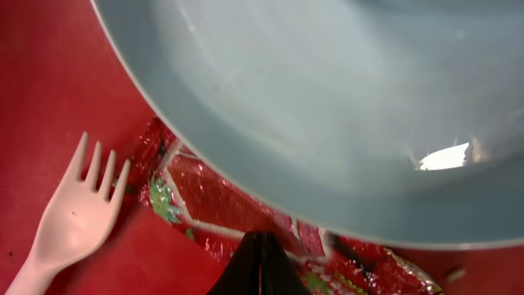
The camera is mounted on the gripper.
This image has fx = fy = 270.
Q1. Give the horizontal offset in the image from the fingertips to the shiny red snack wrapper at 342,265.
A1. right 3.0 centimetres

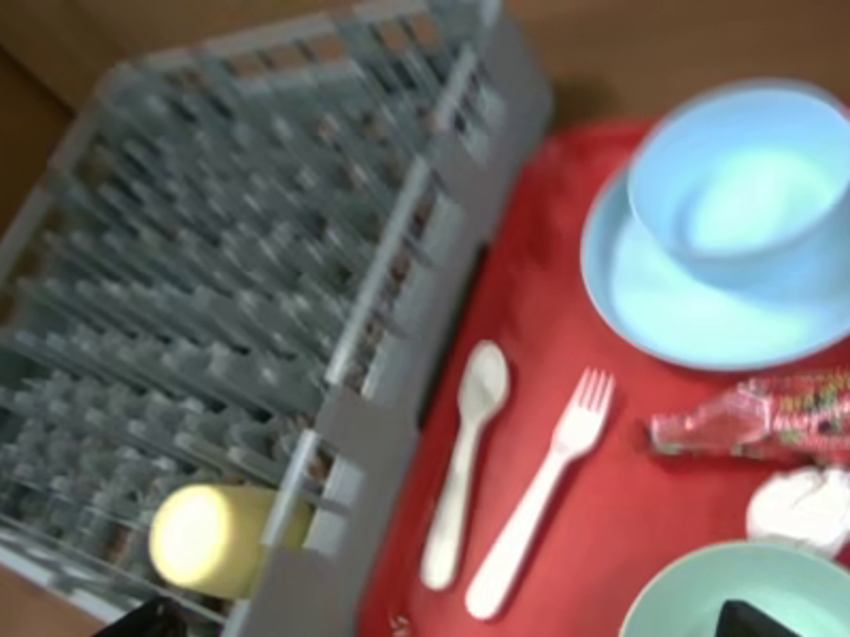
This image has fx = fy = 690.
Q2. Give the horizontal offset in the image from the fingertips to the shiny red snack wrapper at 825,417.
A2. right 19.1 centimetres

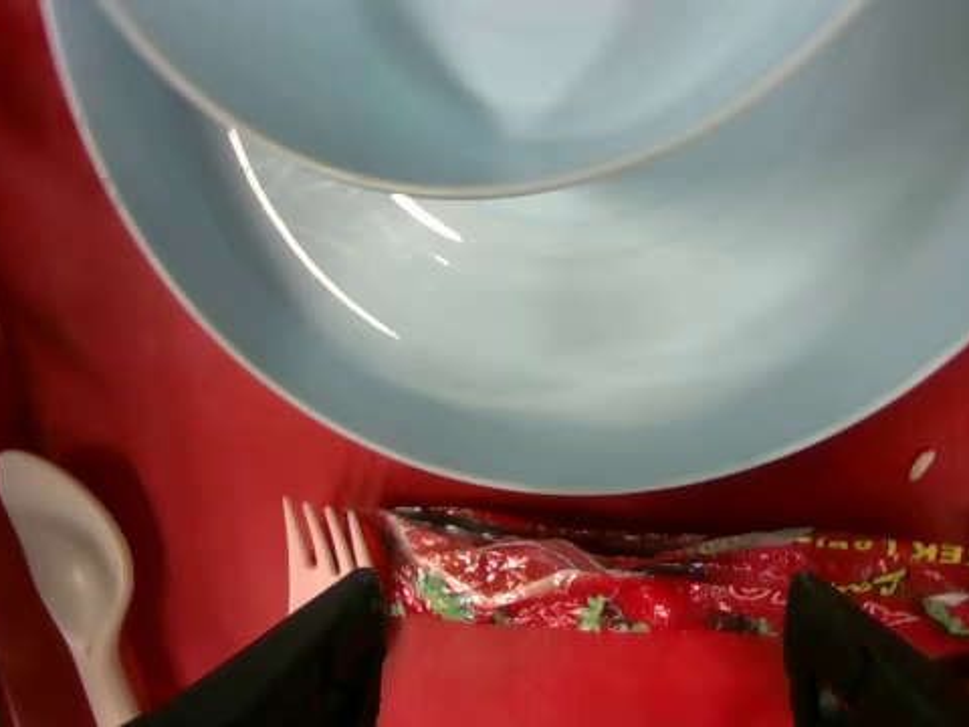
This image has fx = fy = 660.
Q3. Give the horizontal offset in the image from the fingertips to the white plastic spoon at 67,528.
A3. left 12.9 centimetres

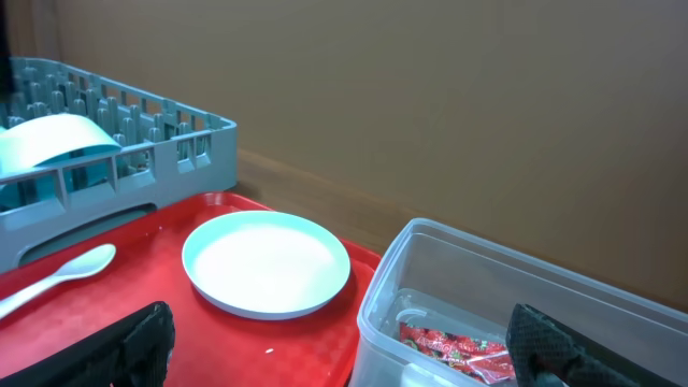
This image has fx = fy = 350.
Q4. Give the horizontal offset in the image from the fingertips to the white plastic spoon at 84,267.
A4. left 24.9 centimetres

